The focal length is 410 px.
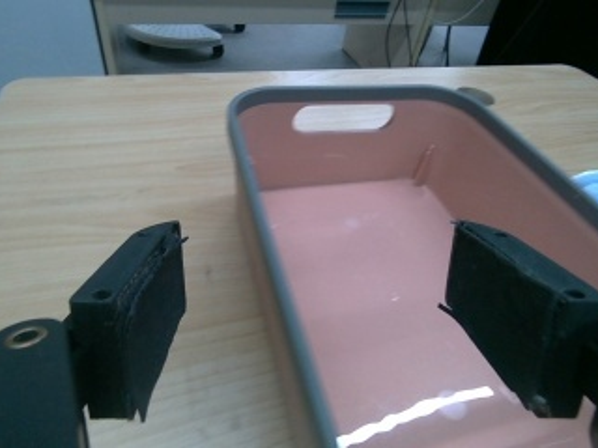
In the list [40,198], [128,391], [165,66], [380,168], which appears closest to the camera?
[128,391]

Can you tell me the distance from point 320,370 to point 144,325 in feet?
0.58

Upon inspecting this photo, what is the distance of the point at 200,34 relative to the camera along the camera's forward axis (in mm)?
1740

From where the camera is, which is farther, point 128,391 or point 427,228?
point 427,228

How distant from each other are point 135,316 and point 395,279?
9.46 inches

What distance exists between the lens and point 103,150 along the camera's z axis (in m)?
0.35

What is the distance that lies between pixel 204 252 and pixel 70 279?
0.09m

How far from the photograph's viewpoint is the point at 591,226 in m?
0.24

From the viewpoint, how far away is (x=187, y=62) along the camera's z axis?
1.73 metres

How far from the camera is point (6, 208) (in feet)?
0.93

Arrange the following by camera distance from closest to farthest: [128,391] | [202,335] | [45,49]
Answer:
[128,391], [202,335], [45,49]

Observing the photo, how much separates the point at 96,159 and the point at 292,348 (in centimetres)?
27.5

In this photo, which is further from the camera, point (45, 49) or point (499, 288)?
point (45, 49)

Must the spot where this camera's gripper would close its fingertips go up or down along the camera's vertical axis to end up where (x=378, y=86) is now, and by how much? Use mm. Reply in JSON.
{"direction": "up", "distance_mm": 110}

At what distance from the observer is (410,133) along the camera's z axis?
33.9 centimetres

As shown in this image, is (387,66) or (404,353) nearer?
(404,353)

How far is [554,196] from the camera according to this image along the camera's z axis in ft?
0.84

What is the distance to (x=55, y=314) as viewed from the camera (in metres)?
0.23

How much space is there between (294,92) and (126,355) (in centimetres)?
25.4

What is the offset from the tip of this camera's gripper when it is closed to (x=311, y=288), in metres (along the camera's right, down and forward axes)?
(0.004, 0.037, 0.158)

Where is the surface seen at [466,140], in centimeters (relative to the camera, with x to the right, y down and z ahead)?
(12.8, -6.4, 32.0)

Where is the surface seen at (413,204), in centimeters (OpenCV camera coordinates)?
(9.7, -1.7, 35.0)

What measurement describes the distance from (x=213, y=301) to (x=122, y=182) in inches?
5.48

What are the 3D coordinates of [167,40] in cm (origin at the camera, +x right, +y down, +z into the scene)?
(-56.5, -78.9, 169.0)

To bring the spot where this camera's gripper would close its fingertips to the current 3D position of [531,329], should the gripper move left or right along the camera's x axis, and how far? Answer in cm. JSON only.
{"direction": "right", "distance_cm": 3.8}

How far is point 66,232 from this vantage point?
27.7cm

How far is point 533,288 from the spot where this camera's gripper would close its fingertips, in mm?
54
